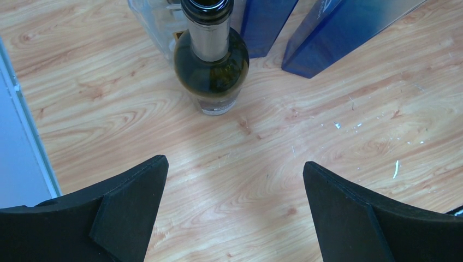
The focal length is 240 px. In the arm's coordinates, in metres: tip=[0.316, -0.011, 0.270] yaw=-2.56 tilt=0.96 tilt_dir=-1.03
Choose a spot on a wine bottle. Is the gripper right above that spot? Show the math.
Wine bottle: pixel (211, 55)
Spot straight below the gripper: (227, 156)
Gap right in the image ≈ -0.018 m
Gap up in the image ≈ 0.079 m
Image right, in the arm's axes = (cos(yaw), sin(yaw)) = (cos(-2.56), sin(-2.56)) = (-0.836, -0.549)
Image up, in the arm's axes = (-sin(yaw), cos(yaw)) = (0.549, -0.836)
Move = gap right × image right + gap up × image up = -0.018 × (-0.836, -0.549) + 0.079 × (0.549, -0.836) = (0.058, -0.056) m
New position = tip + move = (0.316, -0.011) + (0.058, -0.056) = (0.374, -0.067) m
Distance to move = √(0.058² + (-0.056)²) = 0.081 m
Lined up (within 0.02 m)? 0.081 ≥ 0.02, so no
